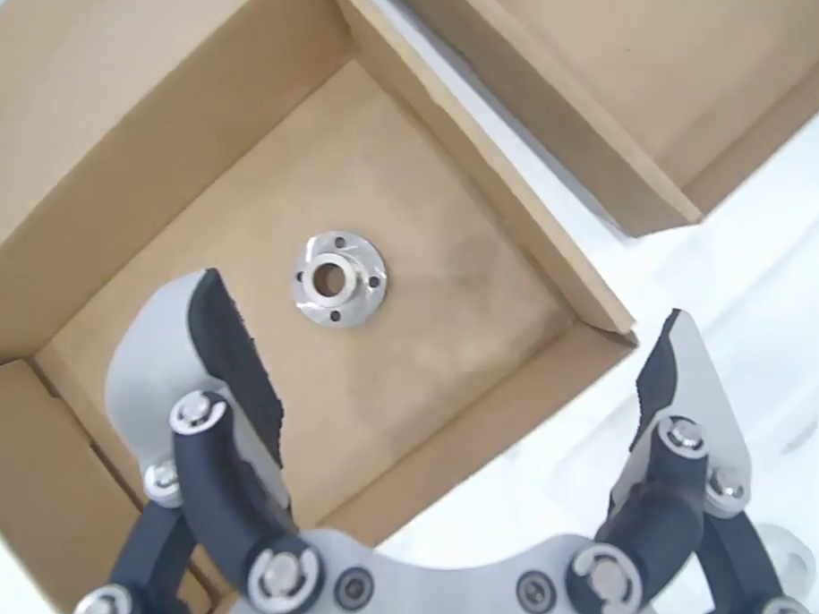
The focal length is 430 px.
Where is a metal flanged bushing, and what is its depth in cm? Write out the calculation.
Position in the image: (340, 274)
Edges: (339, 231), (339, 327)
Size in the image = 327 - 231 = 96 px
Physical size ~ 5.5 cm
Distance = focal length * physical size / size in the image = 430 * 5.5 / 96 = 24.6 cm
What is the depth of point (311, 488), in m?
0.26
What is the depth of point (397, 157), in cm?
24.7
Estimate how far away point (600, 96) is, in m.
0.24
